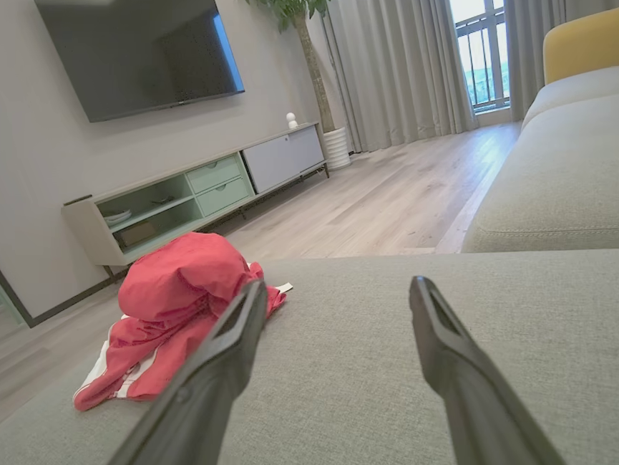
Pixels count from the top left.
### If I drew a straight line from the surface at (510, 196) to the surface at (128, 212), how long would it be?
201.4 cm

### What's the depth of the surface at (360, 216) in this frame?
190.2 cm

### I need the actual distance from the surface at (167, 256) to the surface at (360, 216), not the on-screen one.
156.9 cm

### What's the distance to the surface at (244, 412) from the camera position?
27.6 cm

